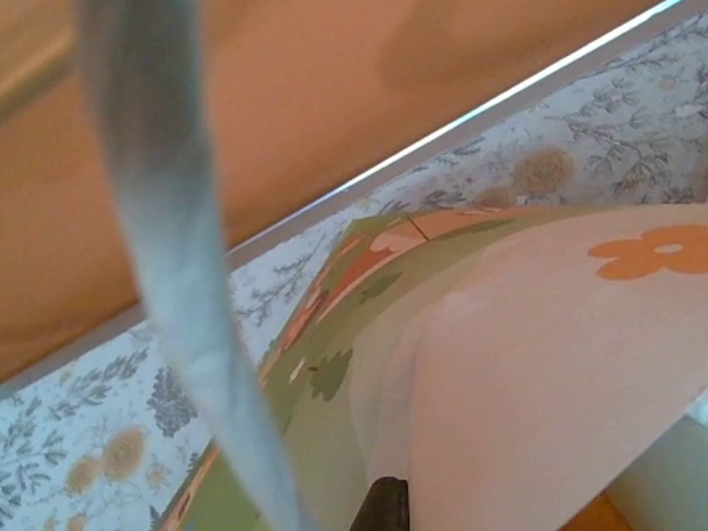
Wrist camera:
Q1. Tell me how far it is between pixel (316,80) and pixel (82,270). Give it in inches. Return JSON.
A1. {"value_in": 10}

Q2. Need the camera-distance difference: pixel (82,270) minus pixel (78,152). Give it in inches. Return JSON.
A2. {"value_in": 3}

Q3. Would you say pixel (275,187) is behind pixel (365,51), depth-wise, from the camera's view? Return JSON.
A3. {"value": true}

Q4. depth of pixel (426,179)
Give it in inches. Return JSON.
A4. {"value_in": 18}

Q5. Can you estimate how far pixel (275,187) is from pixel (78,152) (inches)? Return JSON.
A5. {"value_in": 6}

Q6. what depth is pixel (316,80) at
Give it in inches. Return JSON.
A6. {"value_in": 18}

